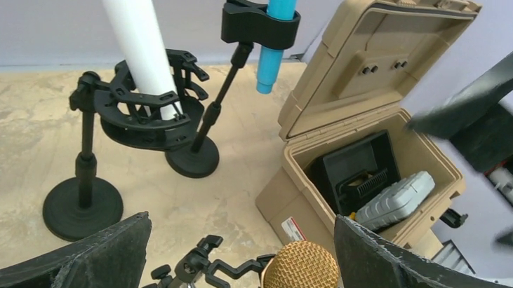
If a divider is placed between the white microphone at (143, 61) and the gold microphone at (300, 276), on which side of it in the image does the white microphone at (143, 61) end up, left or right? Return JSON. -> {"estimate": "left"}
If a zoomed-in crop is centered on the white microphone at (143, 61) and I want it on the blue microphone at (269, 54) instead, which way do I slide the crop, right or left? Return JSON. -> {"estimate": "right"}
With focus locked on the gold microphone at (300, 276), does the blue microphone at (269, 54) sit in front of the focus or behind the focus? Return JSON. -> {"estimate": "behind the focus"}
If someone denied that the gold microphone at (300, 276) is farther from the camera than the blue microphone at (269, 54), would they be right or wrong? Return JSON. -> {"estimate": "right"}
